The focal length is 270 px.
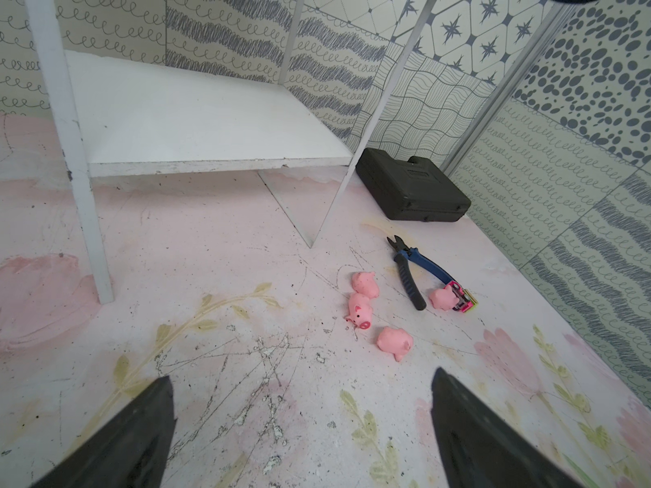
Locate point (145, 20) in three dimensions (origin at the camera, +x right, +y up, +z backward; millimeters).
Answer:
(-282, 327, -398)

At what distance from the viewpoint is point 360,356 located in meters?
0.358

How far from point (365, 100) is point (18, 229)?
0.645 m

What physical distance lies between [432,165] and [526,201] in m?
0.247

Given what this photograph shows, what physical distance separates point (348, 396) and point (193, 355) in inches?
6.90

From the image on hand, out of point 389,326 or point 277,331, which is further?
point 389,326

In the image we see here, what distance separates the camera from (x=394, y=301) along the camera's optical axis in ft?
1.474

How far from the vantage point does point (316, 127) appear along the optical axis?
0.370 meters

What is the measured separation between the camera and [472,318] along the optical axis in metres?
0.496

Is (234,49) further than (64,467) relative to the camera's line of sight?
Yes

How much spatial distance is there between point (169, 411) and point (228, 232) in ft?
1.111

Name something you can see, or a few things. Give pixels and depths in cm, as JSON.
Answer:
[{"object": "pink car", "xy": [462, 297], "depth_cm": 48.4}]

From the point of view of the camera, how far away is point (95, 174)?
0.184m

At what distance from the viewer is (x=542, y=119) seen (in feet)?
2.333

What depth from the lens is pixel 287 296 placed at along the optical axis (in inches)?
14.73

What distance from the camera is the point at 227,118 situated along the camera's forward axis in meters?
0.295

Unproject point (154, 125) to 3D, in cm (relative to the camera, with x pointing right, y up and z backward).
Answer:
(-15.6, 10.1, -23.5)

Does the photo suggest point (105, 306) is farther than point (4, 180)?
No
